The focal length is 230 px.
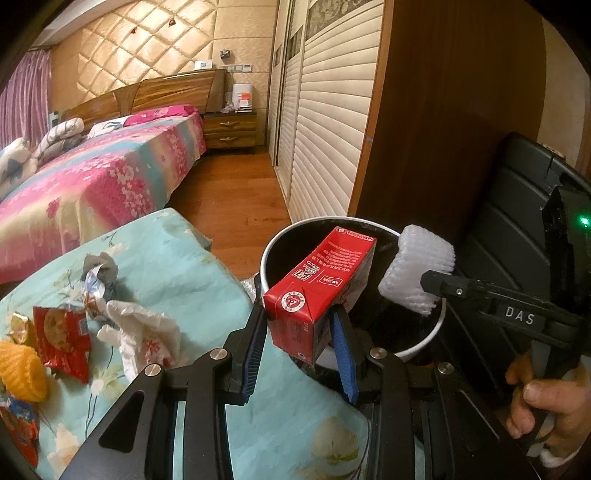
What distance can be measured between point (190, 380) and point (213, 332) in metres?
0.139

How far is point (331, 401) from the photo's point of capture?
15.7 cm

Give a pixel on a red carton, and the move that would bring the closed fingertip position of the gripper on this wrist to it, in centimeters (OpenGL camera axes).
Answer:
(321,288), offset (1.2, 1.7, 1.3)

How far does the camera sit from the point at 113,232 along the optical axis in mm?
277

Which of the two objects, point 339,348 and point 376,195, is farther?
point 376,195

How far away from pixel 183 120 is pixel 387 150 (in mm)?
1433

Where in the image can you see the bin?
[394, 326]

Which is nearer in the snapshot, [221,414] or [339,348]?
[221,414]

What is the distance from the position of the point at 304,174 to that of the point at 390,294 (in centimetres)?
70.0

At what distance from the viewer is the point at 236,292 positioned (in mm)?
227

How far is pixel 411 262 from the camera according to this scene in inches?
7.37

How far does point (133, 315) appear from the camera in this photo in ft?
0.432

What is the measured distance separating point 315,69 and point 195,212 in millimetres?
919

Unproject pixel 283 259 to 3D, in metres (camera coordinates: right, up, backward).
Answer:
(-0.017, -0.005, -0.254)

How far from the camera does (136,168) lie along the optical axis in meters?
0.677

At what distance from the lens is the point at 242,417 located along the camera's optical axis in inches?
5.75

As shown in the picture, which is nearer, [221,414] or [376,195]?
[221,414]

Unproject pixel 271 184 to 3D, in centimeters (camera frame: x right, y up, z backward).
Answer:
(-17.6, 45.7, -147.2)

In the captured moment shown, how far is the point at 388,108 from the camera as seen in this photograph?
0.917ft
